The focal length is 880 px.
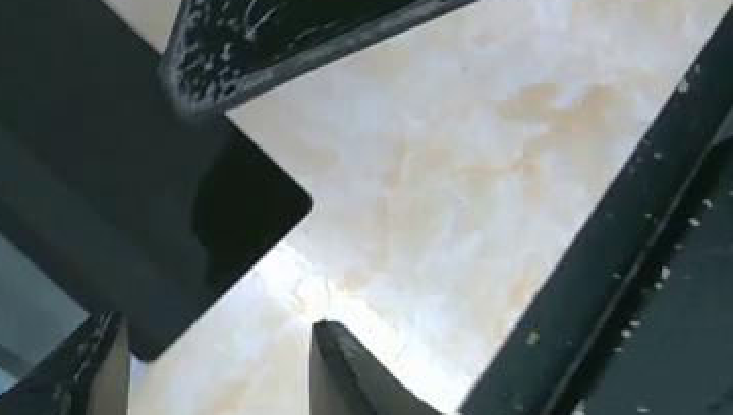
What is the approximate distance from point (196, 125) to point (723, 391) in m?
0.25

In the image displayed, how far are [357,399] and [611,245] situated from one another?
0.26 m

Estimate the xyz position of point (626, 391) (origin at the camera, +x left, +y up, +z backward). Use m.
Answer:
(-0.091, -0.066, -0.332)

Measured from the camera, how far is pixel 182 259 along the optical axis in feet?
0.58

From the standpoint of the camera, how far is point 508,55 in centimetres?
34.7

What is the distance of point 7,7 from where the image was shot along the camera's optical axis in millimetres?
166

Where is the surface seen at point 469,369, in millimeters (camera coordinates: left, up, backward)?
(-34, -56, -312)

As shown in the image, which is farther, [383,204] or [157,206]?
[383,204]

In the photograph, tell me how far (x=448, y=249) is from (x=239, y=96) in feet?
0.55

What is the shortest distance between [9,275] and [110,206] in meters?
0.10

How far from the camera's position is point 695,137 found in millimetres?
376

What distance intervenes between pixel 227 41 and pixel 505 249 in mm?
189

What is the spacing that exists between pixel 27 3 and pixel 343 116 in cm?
16.0

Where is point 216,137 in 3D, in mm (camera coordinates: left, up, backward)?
(30, 14, -172)

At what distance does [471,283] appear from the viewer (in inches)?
12.59

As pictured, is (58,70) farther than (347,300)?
No

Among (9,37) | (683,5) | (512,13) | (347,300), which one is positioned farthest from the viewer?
(683,5)

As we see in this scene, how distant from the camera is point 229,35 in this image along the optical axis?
0.16 m

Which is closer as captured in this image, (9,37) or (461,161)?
(9,37)

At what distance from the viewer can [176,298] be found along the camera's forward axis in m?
0.18

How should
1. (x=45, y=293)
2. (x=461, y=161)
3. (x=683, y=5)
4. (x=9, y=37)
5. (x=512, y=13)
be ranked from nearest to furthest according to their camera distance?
1. (x=9, y=37)
2. (x=45, y=293)
3. (x=461, y=161)
4. (x=512, y=13)
5. (x=683, y=5)

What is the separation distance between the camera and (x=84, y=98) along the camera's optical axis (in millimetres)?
169

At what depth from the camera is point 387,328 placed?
30.4 centimetres
